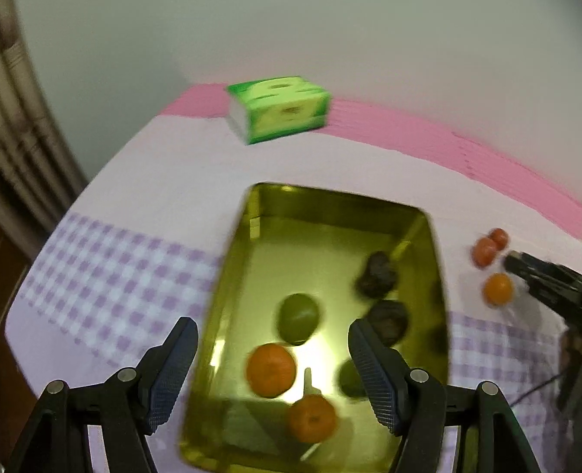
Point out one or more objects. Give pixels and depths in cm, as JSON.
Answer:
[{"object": "gold tin", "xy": [236, 261], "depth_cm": 21.9}]

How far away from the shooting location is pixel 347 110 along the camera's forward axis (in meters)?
0.439

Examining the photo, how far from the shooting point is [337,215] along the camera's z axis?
0.862 feet

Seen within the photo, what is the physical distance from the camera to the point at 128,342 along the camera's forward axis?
0.617 feet

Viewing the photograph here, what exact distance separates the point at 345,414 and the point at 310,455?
0.139 ft

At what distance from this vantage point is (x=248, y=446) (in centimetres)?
14.9

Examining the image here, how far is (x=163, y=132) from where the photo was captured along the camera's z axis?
0.376m

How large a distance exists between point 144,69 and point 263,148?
0.430 metres

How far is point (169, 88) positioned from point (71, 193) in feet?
2.329

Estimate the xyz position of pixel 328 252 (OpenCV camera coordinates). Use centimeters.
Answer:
(3.6, 1.5, 25.5)

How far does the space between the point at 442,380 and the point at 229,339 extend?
0.170 meters

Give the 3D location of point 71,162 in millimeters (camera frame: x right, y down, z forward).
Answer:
(-866, -314, 761)

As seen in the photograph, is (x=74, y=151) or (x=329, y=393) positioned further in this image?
(x=74, y=151)

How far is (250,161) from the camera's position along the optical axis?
33.3cm

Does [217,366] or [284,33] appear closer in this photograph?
[217,366]

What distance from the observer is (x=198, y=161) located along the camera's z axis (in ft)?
1.081

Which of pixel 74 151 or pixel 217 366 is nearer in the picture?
pixel 217 366

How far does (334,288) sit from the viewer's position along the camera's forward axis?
0.764 ft
